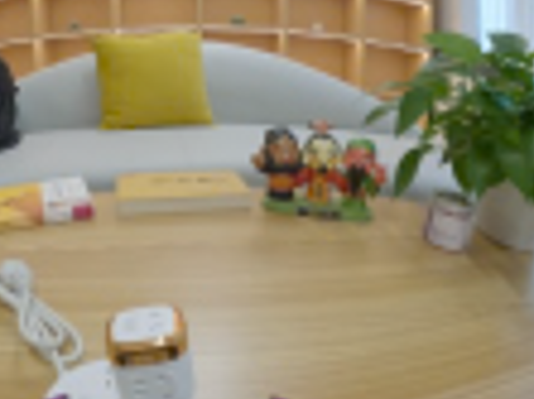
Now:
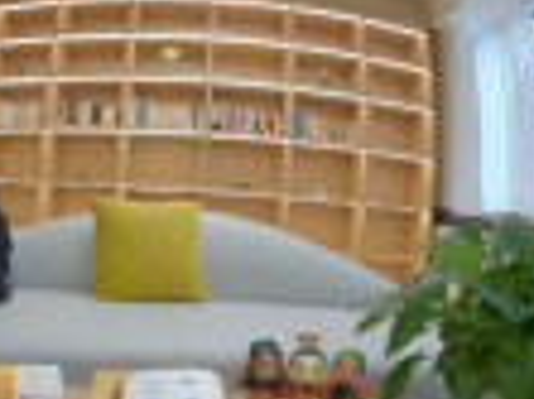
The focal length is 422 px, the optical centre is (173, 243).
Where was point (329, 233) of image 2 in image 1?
[329, 65]
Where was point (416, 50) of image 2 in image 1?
out of view
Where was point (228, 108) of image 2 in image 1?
out of view
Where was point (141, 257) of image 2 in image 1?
[146, 86]
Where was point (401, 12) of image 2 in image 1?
out of view
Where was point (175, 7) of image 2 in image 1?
out of view
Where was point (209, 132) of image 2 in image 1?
out of view
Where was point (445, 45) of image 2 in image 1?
out of view
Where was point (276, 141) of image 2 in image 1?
out of view
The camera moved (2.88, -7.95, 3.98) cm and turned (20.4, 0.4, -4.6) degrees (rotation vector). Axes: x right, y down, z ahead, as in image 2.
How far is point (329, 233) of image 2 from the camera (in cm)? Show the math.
In image 1: (329, 65)
Lens distortion: too large to triangulate
Estimated depth ≈ 295.8 cm
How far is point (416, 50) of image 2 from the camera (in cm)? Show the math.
In image 1: out of view, so can't triangulate
Estimated depth ≈ 261.4 cm
